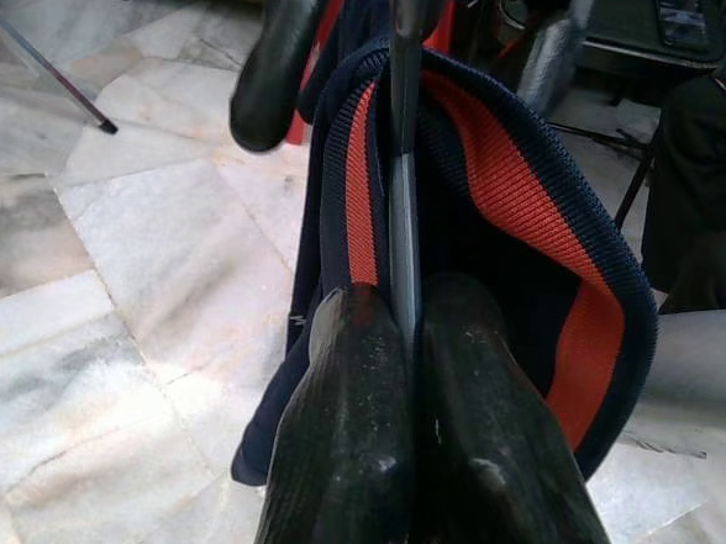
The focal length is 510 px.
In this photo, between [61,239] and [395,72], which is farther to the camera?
[61,239]

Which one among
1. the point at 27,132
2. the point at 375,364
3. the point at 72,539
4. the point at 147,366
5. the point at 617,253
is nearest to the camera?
the point at 375,364

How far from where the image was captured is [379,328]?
7.3cm

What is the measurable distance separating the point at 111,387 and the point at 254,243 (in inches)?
14.95

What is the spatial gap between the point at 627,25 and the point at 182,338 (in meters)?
0.960

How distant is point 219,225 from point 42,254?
34.9 cm

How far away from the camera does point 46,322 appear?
3.037 ft

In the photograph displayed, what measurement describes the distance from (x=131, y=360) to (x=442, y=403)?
0.950 meters

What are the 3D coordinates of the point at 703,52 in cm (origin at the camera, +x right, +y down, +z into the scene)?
(56.8, -36.7, 82.8)

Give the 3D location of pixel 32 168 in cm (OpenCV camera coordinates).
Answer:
(-73.2, -23.0, 110.3)

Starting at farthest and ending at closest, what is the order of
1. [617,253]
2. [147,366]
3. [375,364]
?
[147,366], [617,253], [375,364]

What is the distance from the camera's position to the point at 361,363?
6.5 cm

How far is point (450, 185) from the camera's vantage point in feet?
0.335

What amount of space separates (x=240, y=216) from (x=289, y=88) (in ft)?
3.165

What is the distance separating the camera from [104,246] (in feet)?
3.324

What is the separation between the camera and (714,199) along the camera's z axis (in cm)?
81.1

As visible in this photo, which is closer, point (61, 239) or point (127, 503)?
point (127, 503)

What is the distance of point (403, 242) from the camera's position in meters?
0.089

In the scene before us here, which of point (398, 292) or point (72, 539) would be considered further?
point (72, 539)

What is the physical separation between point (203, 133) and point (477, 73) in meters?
1.204

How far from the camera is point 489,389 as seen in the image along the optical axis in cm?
6.1

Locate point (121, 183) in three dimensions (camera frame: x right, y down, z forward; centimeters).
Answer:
(-53.0, -19.6, 109.6)

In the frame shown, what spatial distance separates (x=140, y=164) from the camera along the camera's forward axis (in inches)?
44.30
